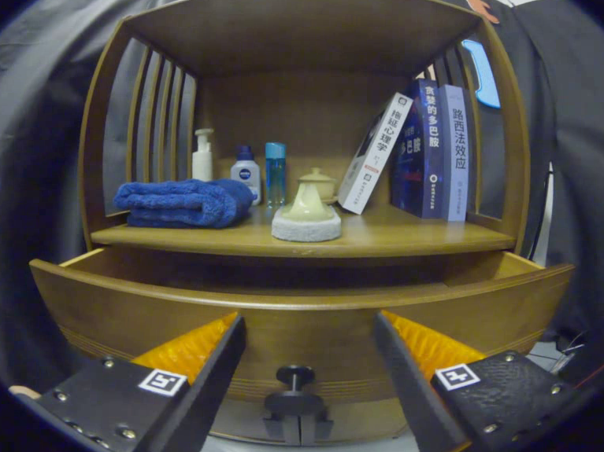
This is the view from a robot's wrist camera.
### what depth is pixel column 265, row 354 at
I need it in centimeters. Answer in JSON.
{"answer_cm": 14.8}

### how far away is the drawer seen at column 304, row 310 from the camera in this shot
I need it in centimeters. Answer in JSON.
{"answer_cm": 14.2}

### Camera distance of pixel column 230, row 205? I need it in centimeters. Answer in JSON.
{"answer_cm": 30.4}

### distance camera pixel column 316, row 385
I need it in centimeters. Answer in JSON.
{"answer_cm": 15.2}

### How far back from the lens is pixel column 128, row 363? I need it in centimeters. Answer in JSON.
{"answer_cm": 7.1}

